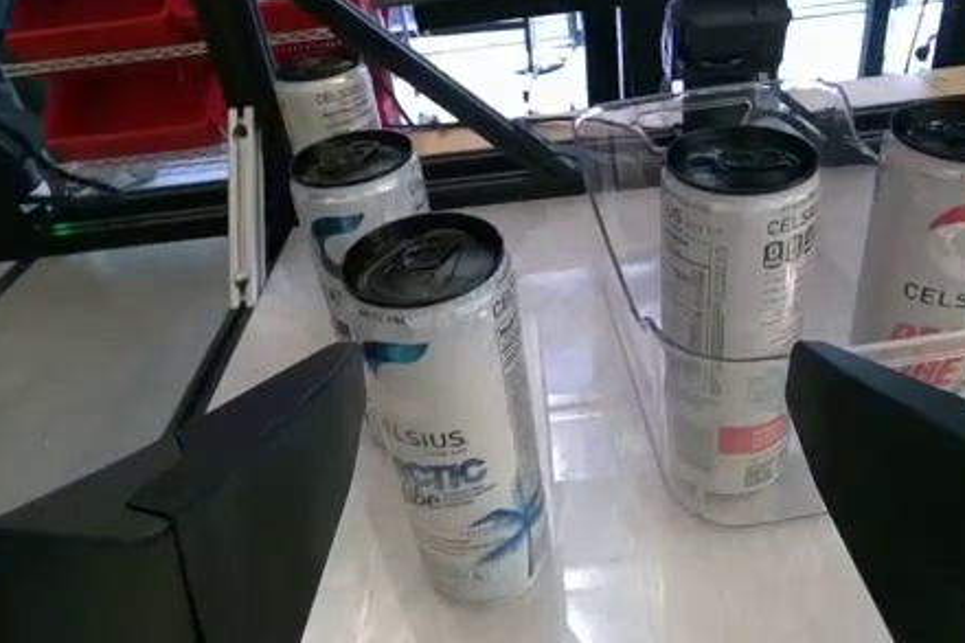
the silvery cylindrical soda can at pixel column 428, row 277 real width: 0.05 m
